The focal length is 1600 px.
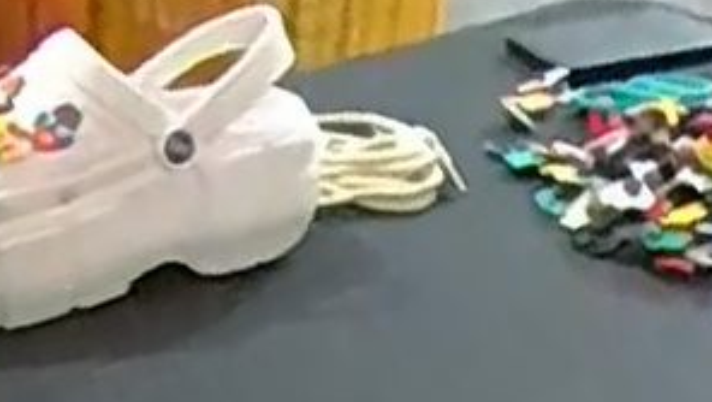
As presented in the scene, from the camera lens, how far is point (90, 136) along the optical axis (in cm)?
75.3

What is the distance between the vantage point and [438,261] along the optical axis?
2.830ft

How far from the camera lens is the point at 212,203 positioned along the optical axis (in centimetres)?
78.9

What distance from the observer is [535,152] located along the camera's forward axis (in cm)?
97.1

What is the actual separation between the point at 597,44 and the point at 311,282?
43.2cm

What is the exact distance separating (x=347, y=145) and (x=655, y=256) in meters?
0.192

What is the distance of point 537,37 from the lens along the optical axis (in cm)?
116.2

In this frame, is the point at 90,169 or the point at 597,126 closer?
the point at 90,169

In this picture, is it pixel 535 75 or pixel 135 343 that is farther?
pixel 535 75

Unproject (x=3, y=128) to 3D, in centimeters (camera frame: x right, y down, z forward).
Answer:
(-16.5, -3.4, 75.2)

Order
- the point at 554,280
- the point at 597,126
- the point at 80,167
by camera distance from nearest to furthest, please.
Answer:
the point at 80,167
the point at 554,280
the point at 597,126

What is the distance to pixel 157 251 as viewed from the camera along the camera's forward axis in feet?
2.582

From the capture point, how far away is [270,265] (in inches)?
32.70

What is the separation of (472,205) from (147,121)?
23.1cm

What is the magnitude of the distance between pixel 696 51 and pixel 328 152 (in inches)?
15.18

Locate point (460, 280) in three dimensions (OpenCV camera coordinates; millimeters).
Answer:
(56, 42, 848)

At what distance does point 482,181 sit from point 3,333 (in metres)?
0.321

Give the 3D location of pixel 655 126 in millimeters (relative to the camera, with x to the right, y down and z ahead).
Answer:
(175, -44, 935)

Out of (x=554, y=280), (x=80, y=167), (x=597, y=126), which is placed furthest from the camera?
(x=597, y=126)

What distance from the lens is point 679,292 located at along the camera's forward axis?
0.837 meters

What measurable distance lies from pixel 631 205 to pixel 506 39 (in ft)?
0.843

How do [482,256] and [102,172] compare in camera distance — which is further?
[482,256]

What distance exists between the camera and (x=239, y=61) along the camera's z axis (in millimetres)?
817
